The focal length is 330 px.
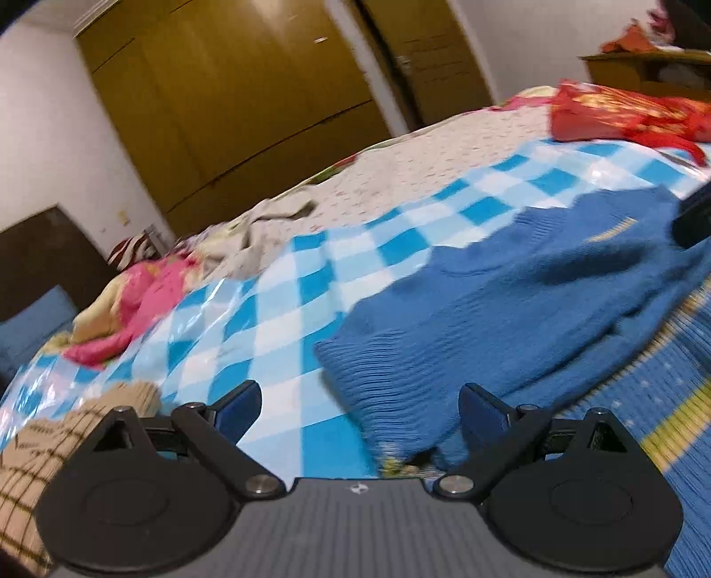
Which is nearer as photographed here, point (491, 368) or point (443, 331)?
point (491, 368)

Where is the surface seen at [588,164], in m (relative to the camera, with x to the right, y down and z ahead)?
(0.290, -0.182, 0.316)

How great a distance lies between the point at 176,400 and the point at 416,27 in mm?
2906

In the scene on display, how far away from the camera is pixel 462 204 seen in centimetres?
39.4

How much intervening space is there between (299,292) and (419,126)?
8.513ft

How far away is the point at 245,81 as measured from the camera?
1636mm

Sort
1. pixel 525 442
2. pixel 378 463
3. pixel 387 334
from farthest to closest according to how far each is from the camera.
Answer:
pixel 387 334, pixel 378 463, pixel 525 442

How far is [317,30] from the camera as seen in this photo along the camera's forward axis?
1551mm

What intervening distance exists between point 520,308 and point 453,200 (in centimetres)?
26.8

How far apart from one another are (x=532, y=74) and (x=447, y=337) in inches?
105.43

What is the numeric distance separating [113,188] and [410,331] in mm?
2097

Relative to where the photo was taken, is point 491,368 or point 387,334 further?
point 387,334

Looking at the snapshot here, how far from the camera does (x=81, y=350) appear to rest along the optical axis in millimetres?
512

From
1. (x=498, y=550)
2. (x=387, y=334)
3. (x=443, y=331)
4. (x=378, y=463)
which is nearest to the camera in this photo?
(x=498, y=550)

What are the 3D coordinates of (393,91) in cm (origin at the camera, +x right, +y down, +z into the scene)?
(28.1, -175.6, 226.9)

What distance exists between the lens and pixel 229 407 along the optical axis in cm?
10.6

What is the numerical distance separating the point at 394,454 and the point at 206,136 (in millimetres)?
2237

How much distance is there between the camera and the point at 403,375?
191 mm

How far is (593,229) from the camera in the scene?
24.1 cm

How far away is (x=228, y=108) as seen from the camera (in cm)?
170.5

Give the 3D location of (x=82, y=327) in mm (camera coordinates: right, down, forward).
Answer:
(-611, 44, 541)

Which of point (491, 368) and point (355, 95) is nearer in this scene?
point (491, 368)

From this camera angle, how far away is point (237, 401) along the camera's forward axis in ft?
0.37
